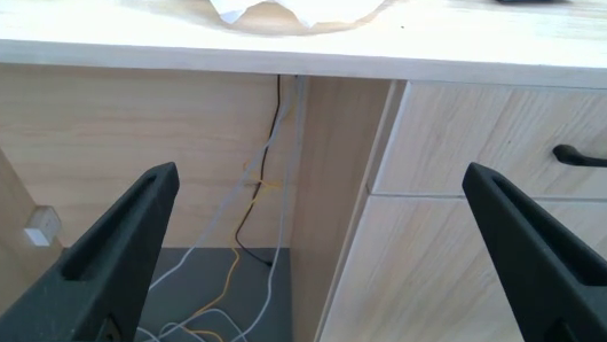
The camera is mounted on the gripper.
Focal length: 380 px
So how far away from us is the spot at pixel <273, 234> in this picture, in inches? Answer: It's 44.6 in away.
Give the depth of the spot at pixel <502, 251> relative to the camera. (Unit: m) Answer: I'd say 0.109 m.
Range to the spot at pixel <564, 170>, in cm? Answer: Close to 39.6 cm.
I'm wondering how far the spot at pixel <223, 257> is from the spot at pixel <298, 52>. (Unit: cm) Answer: ~94.1 cm
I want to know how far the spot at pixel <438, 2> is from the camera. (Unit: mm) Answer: About 344 mm from the camera.
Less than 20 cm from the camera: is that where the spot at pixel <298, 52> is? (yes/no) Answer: no
